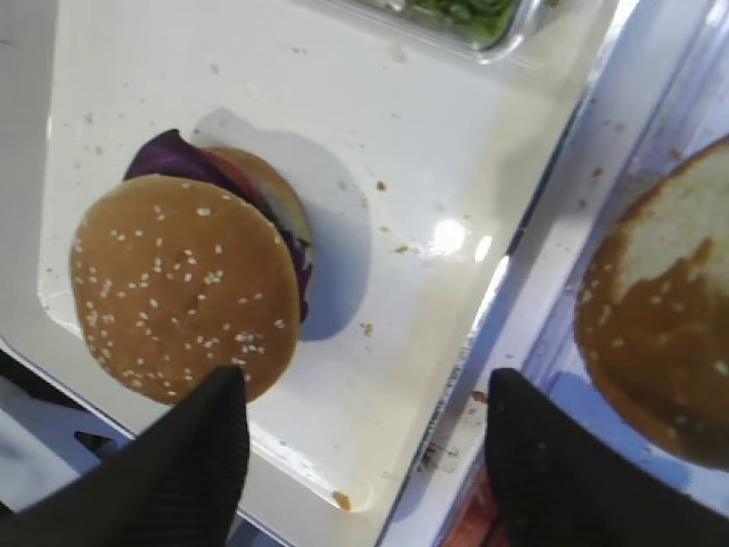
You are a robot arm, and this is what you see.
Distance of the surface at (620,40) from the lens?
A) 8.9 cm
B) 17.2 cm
B
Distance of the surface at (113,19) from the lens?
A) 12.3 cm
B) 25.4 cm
B
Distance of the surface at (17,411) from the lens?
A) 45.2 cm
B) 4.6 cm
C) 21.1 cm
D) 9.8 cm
A
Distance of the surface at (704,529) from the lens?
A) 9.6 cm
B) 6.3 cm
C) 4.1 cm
B
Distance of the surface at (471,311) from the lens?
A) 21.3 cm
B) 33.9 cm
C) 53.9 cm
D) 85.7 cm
A
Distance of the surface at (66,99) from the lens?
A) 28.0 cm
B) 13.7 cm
A
